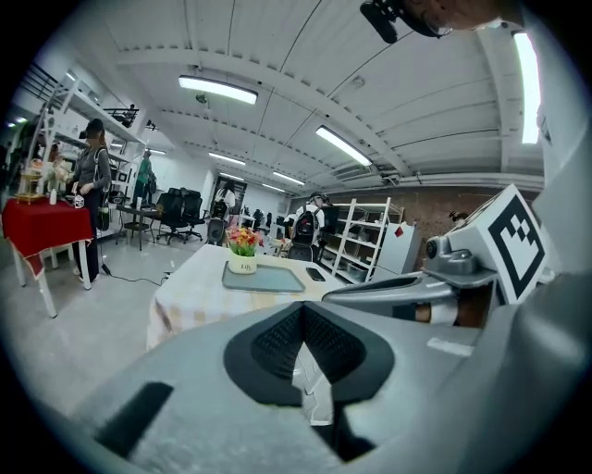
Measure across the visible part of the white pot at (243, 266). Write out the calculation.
True span ≈ 11.4 cm
Edge pixels: (228, 261), (255, 261)
Span in the image = 255 - 228 = 27 px
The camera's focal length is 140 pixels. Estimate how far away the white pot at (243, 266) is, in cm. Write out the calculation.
Distance = focal length · true span / span in the image = 140 · 11.4 / 27 = 59.1 cm
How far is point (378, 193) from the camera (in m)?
3.360
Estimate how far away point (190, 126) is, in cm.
259.1
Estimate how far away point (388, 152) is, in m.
2.133
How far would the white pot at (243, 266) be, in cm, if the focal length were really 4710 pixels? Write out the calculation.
Distance = focal length · true span / span in the image = 4710 · 11.4 / 27 = 1988.7 cm
